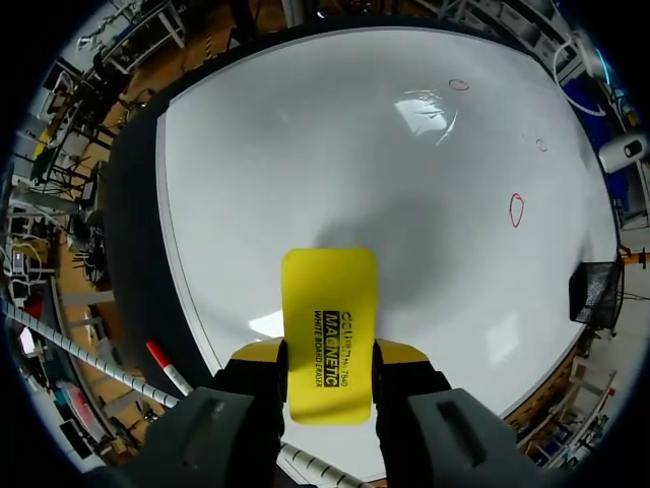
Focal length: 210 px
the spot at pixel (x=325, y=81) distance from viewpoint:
0.178 meters
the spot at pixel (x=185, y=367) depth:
0.172 meters
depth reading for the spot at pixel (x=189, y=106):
0.186 meters
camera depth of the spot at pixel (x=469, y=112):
0.169 meters
